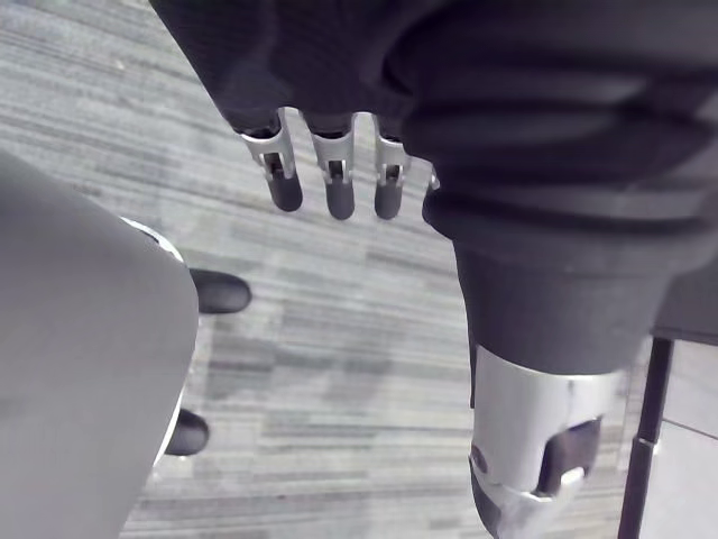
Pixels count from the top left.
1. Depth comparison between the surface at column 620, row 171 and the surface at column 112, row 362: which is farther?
surface at column 112, row 362
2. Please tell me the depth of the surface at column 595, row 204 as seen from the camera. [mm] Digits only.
49
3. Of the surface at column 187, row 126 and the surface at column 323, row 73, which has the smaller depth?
surface at column 323, row 73
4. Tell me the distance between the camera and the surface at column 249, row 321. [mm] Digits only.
593
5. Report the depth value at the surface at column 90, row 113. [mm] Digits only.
500
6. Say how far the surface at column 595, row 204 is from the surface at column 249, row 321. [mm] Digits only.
604
